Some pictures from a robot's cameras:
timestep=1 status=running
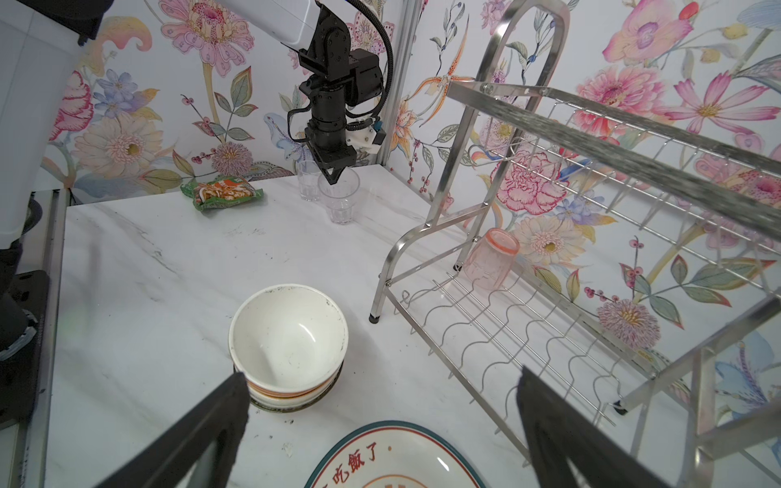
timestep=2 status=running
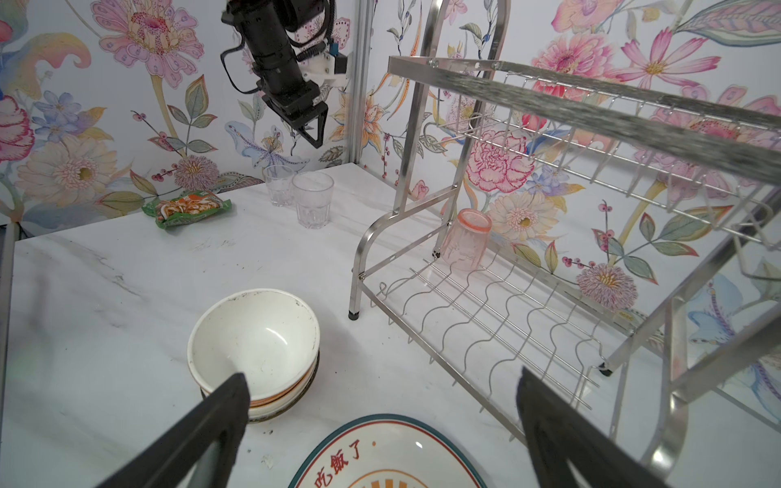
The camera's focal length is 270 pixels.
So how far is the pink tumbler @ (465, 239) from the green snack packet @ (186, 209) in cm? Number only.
51.7
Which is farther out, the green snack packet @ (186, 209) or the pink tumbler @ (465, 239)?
green snack packet
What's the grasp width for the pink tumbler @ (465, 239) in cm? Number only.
6.2
